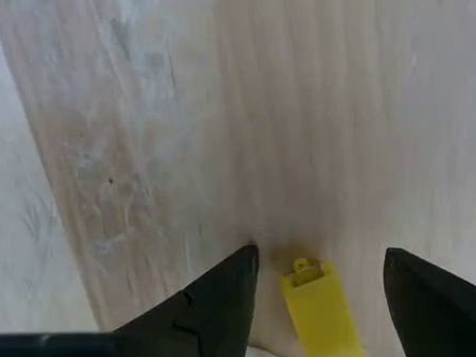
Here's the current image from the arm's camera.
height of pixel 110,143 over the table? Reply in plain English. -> Pixel 110,143 is 0.0 centimeters above the table.
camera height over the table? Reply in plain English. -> The camera is 9.0 centimeters above the table.
